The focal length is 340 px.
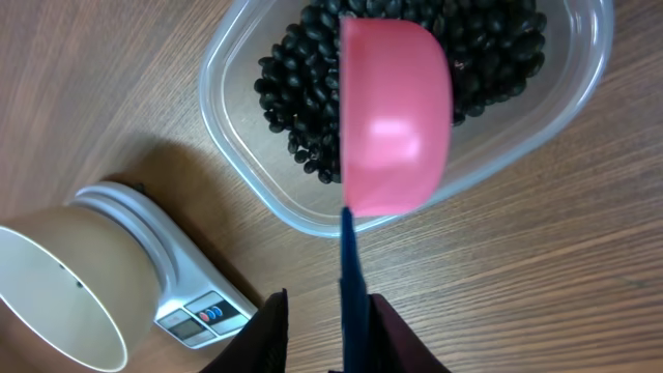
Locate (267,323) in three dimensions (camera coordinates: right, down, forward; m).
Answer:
(-0.013, 0.030, 0.072)

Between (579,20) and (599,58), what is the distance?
0.014 meters

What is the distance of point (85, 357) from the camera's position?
33.1cm

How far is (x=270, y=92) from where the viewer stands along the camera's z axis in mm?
186

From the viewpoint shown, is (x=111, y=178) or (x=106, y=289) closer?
(x=106, y=289)

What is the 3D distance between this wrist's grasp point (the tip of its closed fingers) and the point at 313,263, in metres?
0.206

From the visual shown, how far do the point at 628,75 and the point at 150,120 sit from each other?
0.323 metres

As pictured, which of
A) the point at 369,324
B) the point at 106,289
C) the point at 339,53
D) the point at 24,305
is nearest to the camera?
the point at 369,324

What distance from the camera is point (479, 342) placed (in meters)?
0.273

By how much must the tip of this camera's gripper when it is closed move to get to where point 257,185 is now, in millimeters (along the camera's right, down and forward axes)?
(-38, -35, 87)

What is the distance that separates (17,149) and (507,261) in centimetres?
51.5

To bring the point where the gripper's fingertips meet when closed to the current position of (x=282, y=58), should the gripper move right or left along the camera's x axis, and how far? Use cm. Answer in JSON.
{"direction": "left", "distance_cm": 2.4}

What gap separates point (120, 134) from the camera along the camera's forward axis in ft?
1.013

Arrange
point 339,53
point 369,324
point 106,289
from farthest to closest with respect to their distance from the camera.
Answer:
point 106,289, point 339,53, point 369,324

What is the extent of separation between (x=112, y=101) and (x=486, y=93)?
29.9 centimetres

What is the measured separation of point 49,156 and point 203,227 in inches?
8.05

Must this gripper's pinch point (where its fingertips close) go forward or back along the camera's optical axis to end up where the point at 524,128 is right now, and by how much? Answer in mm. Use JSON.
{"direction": "forward", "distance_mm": 29}

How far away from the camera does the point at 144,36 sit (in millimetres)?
250

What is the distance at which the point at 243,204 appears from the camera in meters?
0.293

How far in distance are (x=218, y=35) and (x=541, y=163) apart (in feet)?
0.609

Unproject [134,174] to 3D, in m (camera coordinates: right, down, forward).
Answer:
(-0.191, -0.011, 0.329)

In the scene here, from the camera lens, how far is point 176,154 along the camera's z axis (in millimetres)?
295

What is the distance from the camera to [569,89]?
111mm

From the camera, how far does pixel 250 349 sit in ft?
0.205

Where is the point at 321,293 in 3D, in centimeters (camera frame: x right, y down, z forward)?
(-0.6, 10.0, 31.2)

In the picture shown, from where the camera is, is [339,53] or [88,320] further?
[88,320]

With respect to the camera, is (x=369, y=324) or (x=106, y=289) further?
(x=106, y=289)
